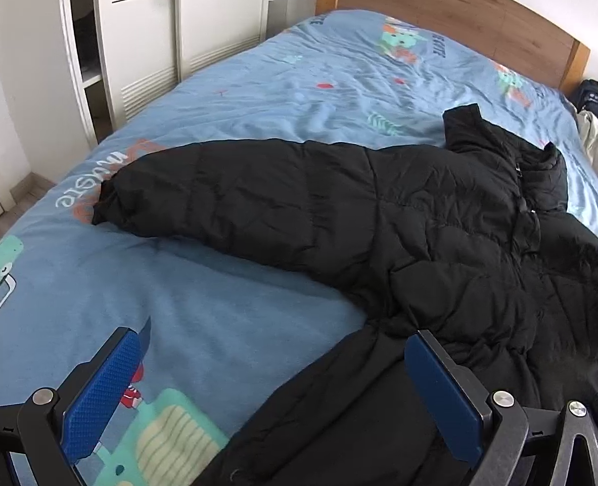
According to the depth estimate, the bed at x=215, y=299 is 30.0 centimeters from the camera.
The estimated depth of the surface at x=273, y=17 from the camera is 155.7 centimeters.
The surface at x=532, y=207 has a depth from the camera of 42.2 centimeters.
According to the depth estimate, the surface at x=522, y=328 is 25.3 centimeters from the camera.
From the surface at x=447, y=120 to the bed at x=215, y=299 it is 53.9 centimeters.
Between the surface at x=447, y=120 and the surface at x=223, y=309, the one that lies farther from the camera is the surface at x=447, y=120.
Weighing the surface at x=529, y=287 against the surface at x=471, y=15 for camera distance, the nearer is the surface at x=529, y=287.
